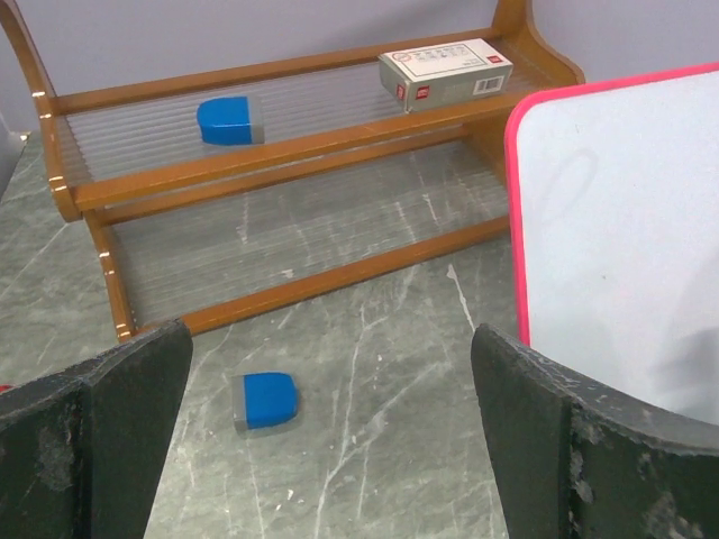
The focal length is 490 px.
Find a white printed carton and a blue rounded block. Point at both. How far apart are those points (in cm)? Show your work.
White printed carton: pixel (445, 73), depth ≈ 43.4 cm
Blue rounded block: pixel (267, 399), depth ≈ 40.5 cm
Difference across the image ≈ 32.4 cm
Depth difference = 43.4 − 40.5 = 2.9 cm
Straight-line distance = √(difference across the image² + depth difference²) = √(32.4² + 2.9²) = 32.5 cm
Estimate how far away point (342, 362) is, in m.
0.456
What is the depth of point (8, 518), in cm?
7.0
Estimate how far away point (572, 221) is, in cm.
28.7
